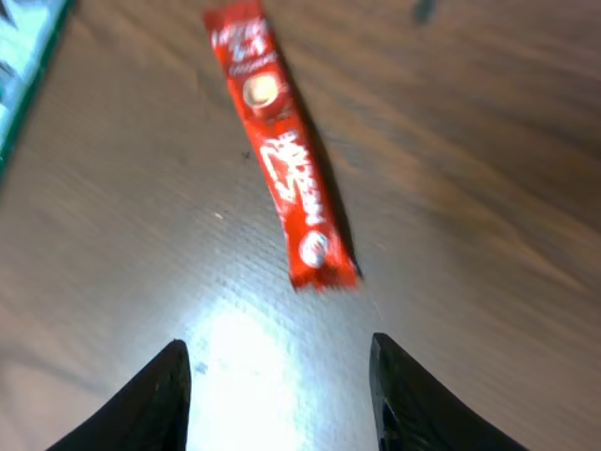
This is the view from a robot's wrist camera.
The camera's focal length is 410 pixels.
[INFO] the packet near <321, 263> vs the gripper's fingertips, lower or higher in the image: higher
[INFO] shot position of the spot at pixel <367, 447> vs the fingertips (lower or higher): lower
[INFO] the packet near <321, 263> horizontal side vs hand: right
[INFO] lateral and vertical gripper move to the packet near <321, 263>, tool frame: 1.0 inches right, then 1.4 inches down
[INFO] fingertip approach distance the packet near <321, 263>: 4.4 inches
